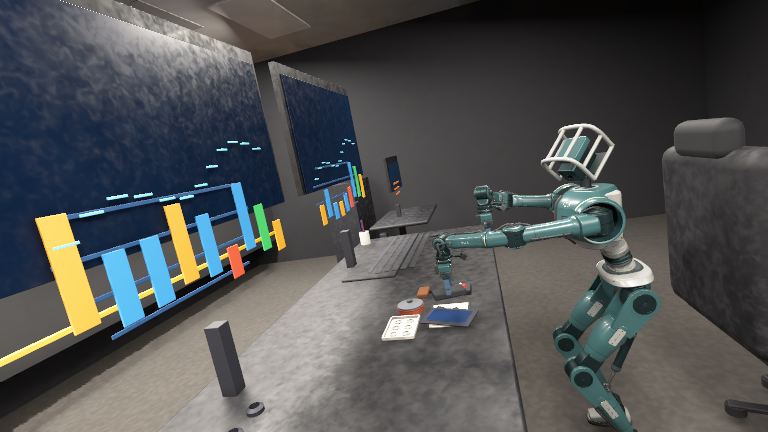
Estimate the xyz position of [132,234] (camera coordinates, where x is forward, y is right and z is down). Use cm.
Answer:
(104.7, -69.2, 5.1)

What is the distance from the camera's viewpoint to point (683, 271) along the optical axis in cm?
179.1

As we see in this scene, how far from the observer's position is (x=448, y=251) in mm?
1617

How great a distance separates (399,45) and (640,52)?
3.213 m

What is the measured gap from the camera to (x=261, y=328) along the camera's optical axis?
13.017ft

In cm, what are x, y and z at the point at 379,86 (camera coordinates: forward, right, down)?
(580.7, -6.9, -197.6)

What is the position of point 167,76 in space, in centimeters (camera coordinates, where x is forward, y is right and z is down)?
(125.3, -71.3, -45.9)

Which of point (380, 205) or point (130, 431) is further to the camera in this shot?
point (380, 205)

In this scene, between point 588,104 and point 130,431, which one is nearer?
point 130,431

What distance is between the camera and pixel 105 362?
3.862 m

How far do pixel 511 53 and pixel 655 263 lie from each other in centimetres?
328.4

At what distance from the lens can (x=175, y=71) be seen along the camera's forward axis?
129.1 cm

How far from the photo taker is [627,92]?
16.712ft

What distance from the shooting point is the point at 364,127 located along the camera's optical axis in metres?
5.984

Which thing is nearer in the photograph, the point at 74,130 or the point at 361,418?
the point at 74,130

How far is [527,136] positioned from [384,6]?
103.88 inches

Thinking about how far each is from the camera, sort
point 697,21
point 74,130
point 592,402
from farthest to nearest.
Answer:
1. point 697,21
2. point 592,402
3. point 74,130

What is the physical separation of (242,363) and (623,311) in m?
1.580

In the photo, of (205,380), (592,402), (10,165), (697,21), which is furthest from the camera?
(697,21)

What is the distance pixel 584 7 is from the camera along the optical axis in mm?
5013

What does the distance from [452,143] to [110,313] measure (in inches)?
181.54

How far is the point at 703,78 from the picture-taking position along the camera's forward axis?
4.876 meters

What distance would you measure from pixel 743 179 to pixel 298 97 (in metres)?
2.022
